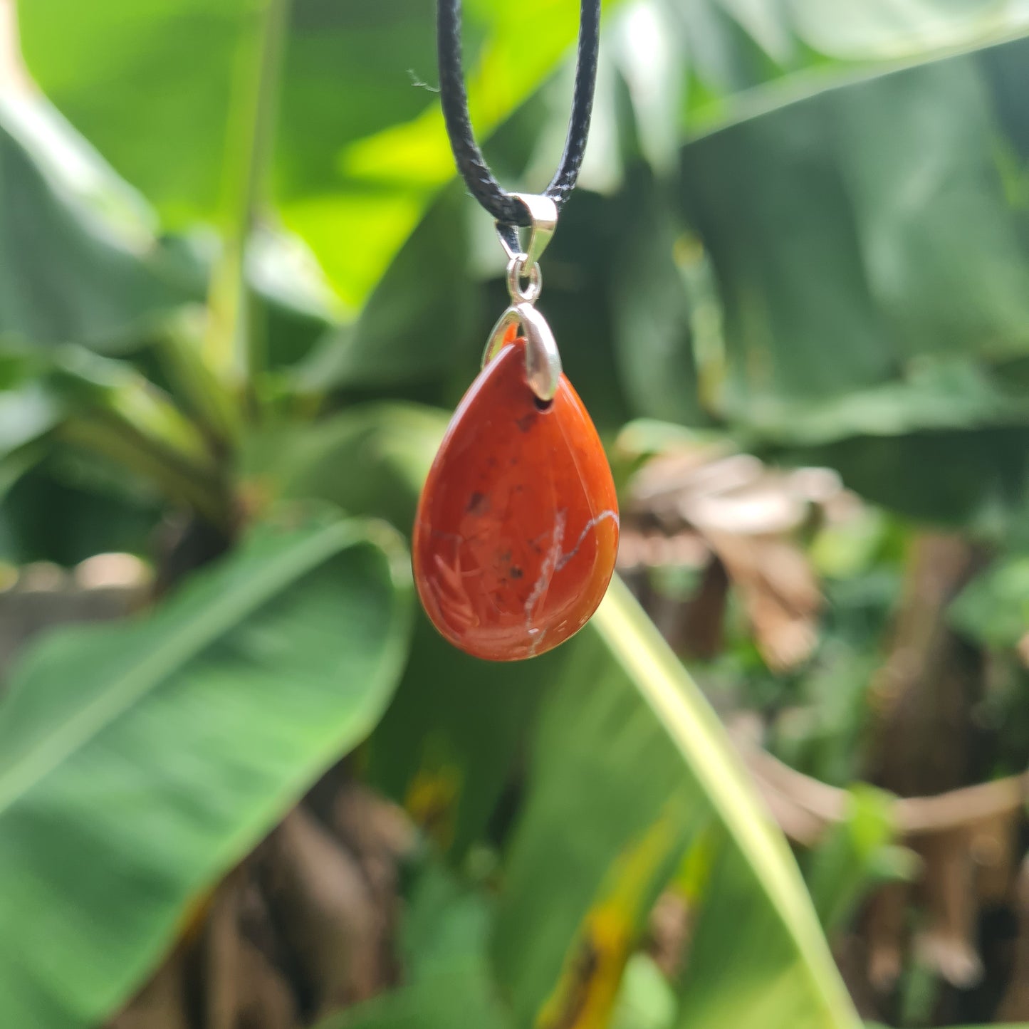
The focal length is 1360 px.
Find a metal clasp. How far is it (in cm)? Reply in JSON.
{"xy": [528, 296], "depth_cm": 11.3}
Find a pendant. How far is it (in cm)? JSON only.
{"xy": [519, 497], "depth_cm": 11.3}
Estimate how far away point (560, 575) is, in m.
0.11
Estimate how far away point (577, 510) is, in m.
0.11
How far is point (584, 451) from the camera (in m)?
0.12
